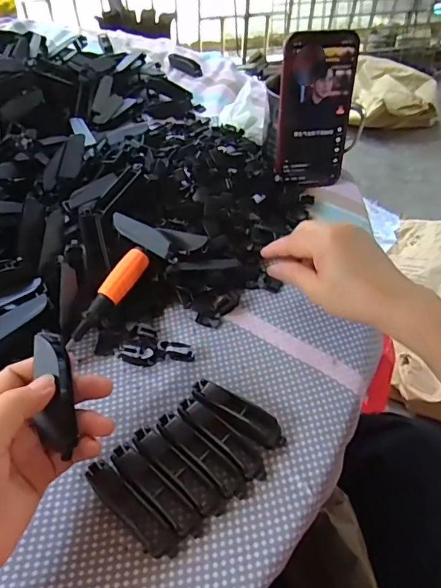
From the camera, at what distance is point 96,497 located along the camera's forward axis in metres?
0.30

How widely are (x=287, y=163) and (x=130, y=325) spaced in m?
0.27

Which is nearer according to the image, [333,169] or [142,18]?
[333,169]

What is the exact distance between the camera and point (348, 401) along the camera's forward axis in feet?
1.16

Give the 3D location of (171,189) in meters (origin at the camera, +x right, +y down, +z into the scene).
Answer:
(-0.048, -0.102, 0.451)

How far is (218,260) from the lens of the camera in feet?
1.43

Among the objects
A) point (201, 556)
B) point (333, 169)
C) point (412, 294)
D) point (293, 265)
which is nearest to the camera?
point (201, 556)

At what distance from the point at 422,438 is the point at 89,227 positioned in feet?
1.46

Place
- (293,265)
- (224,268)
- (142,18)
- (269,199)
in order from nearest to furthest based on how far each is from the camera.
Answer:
(293,265), (224,268), (269,199), (142,18)

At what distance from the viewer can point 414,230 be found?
163.4 centimetres

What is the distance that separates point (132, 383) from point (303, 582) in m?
0.48

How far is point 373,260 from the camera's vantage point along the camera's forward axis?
1.195 feet

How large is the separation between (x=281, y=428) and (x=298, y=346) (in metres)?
0.08

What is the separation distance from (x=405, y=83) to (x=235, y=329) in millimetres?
2461

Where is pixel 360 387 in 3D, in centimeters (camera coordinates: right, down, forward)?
(11.0, 7.4, 36.5)

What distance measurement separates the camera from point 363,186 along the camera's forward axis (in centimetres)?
207.5

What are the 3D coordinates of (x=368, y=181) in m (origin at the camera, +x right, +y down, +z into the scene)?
(0.657, -0.501, 2.052)

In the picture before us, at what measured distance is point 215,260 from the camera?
1.435 ft

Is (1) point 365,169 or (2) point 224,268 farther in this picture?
(1) point 365,169

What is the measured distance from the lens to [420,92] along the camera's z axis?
2.35 metres

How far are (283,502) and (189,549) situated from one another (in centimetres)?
6.6

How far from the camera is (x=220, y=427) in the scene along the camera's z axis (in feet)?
1.05

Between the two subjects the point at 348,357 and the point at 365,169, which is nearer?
the point at 348,357
